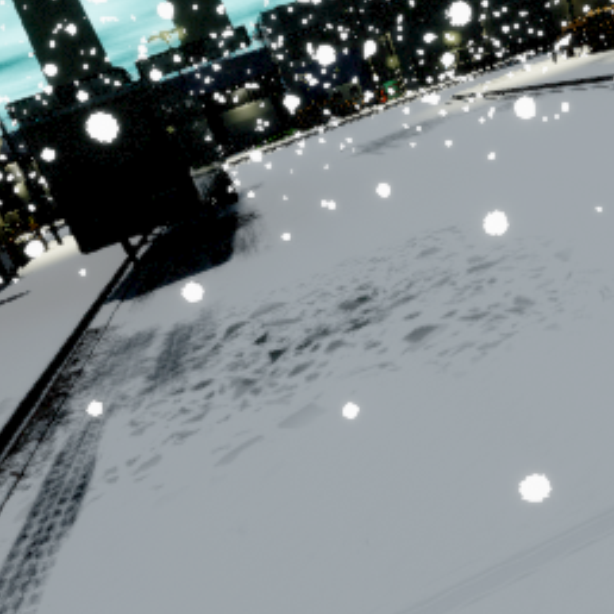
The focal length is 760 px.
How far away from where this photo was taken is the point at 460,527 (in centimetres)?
451

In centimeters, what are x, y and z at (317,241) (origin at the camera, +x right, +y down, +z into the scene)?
(30, -131, 1529)

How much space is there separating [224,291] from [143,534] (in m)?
8.08

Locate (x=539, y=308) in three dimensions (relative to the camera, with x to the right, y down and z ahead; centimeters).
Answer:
(233, 1, 731)

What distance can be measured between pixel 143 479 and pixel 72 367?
5562 millimetres

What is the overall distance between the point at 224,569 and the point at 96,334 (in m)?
9.62

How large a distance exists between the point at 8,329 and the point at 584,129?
13.1m

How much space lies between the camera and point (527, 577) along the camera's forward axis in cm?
384

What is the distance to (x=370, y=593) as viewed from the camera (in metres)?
4.29

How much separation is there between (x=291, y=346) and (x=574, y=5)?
38.2 meters

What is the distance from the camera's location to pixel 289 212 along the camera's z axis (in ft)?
68.3

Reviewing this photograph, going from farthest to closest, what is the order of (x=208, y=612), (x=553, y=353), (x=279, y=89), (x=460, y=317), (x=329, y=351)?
(x=279, y=89) → (x=329, y=351) → (x=460, y=317) → (x=553, y=353) → (x=208, y=612)

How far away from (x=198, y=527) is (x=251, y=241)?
13.0 meters

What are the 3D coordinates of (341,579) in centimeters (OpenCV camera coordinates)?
(23, 160, 453)

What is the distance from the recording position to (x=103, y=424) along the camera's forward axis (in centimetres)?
928

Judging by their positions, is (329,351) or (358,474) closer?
(358,474)

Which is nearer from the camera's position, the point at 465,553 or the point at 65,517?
the point at 465,553

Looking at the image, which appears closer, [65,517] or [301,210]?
[65,517]

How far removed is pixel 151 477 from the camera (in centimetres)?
722

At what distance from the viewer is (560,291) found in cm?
748

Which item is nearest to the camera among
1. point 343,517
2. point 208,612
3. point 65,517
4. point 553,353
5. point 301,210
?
point 208,612

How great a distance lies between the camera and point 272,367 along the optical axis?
883 cm

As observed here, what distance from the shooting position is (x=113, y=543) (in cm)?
626
